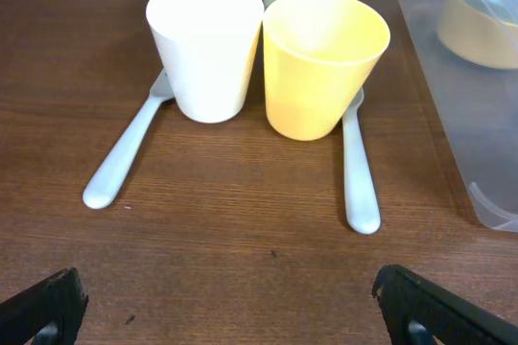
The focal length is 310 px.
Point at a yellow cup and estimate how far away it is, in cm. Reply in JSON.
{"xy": [326, 34], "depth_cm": 22.3}
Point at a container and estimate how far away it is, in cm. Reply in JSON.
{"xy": [476, 36], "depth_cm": 26.9}
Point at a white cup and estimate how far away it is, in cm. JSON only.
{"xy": [213, 89], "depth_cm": 21.8}
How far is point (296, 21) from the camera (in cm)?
21.7
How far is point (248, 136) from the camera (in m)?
0.250
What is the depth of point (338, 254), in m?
0.198
